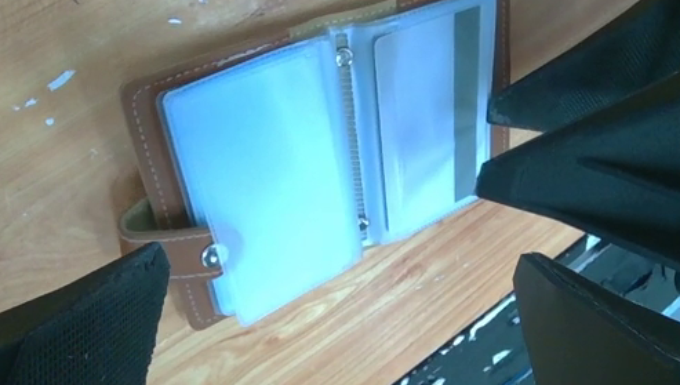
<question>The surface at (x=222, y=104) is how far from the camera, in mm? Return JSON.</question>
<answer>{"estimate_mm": 191}</answer>
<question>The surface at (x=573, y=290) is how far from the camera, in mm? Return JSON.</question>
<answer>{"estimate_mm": 115}</answer>
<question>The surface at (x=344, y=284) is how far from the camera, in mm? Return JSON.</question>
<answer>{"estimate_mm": 264}</answer>
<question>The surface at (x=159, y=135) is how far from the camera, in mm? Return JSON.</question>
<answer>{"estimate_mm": 188}</answer>
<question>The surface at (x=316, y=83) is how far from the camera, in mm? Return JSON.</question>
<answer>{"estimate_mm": 205}</answer>
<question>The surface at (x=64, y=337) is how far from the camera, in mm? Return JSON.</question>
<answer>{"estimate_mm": 96}</answer>
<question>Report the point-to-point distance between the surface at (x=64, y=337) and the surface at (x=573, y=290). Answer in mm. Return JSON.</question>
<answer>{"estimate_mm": 92}</answer>
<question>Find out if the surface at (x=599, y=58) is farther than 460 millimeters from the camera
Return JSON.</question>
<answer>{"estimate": false}</answer>
